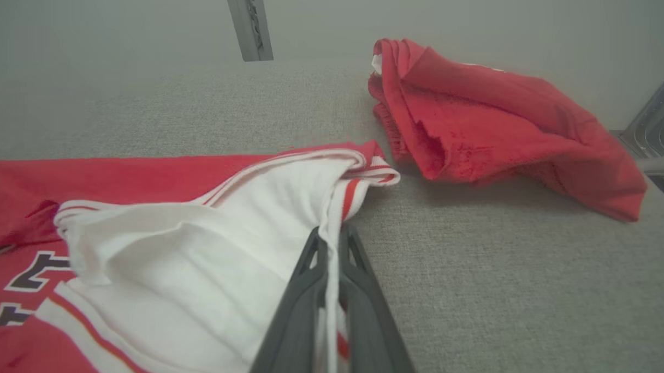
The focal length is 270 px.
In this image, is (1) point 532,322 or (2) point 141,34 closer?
(1) point 532,322

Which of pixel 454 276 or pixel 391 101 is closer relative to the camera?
pixel 454 276

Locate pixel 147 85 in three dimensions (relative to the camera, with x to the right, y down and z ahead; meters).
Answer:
(-0.194, -0.106, 0.286)

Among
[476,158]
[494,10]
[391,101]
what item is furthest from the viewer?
[494,10]

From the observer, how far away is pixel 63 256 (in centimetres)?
13.0

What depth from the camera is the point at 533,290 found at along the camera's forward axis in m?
0.128

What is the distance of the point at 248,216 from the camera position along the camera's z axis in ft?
0.425

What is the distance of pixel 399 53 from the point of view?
0.614ft

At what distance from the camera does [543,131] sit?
5.87 inches

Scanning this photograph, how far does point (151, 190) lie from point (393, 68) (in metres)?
0.170

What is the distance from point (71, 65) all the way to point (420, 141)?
0.842 m

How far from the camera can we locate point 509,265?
0.449ft

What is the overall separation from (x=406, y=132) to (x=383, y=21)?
52.3 cm

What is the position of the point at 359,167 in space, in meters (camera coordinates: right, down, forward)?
(0.012, -0.009, 0.127)

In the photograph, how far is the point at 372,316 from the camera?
2.44 inches

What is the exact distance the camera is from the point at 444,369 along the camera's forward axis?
10.4cm

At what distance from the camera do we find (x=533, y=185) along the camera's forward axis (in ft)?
0.576

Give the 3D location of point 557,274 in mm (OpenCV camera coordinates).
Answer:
(116, 45, 134)

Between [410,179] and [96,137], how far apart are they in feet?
0.805

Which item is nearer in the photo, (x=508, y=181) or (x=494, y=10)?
(x=508, y=181)

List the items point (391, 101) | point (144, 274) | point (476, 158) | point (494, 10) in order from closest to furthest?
point (144, 274) < point (476, 158) < point (391, 101) < point (494, 10)

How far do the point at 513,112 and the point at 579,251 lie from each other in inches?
3.37

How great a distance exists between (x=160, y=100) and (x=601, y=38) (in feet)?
2.817
